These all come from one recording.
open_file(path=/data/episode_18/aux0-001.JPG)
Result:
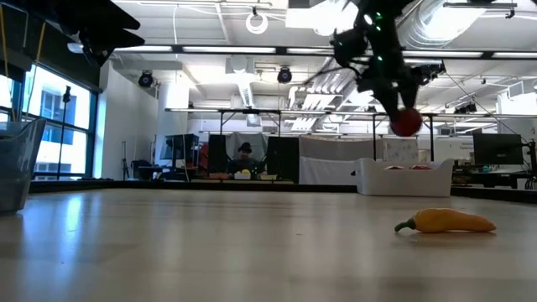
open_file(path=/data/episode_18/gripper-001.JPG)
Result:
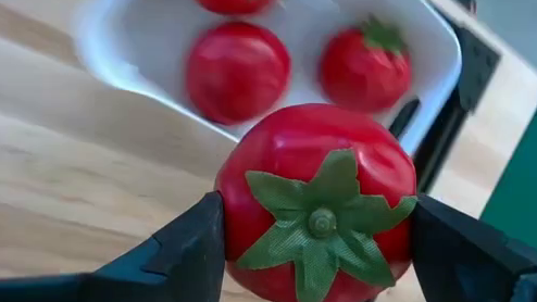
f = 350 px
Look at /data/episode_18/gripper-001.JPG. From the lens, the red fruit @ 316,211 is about 0.09 metres away.
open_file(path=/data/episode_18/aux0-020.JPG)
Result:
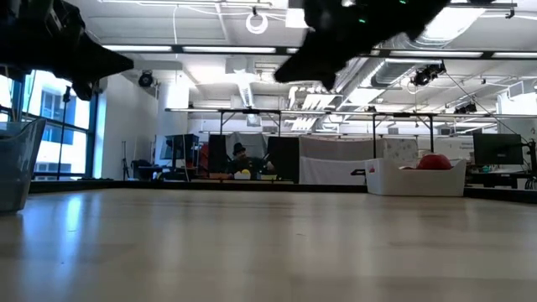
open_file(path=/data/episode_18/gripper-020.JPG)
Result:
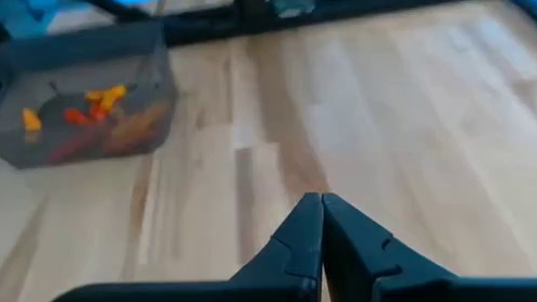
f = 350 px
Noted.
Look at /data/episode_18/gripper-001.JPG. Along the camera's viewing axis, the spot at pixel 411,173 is 0.10 metres out.
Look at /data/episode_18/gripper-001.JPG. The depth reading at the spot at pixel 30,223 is 0.25 metres.
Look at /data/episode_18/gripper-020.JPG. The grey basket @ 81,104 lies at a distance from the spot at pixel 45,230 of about 0.18 metres.
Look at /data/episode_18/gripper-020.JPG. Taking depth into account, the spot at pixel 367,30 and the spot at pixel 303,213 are 0.46 metres apart.
